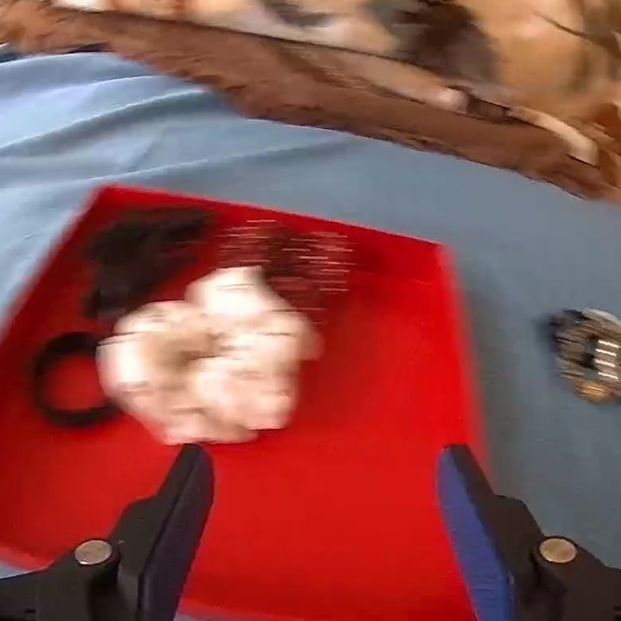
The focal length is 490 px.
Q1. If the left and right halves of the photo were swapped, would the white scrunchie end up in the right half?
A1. Yes

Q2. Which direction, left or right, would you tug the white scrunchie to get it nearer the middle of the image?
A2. Right

